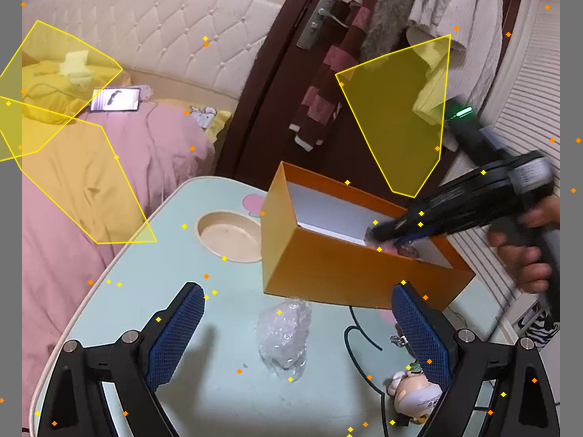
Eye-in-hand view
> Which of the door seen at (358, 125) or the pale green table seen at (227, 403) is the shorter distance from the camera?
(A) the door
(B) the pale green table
(B)
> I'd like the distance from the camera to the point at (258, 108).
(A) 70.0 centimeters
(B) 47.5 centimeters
(A)
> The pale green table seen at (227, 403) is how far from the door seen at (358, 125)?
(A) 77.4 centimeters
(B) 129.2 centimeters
(A)
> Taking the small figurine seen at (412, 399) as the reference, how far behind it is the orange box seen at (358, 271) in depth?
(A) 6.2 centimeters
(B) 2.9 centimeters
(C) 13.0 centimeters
(A)
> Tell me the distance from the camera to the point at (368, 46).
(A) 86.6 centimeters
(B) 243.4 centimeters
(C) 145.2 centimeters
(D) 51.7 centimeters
(D)
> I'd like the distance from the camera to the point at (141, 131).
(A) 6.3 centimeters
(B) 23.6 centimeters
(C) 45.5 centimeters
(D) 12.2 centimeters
(C)
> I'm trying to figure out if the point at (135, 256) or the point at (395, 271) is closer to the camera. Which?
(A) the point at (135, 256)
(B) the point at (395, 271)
(A)
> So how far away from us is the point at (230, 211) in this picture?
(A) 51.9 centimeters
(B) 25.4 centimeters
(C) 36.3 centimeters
(B)
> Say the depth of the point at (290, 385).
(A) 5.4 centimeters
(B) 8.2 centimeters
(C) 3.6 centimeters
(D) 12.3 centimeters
(D)
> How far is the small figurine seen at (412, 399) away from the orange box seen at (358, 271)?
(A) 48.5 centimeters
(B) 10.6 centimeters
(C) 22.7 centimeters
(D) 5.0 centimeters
(B)
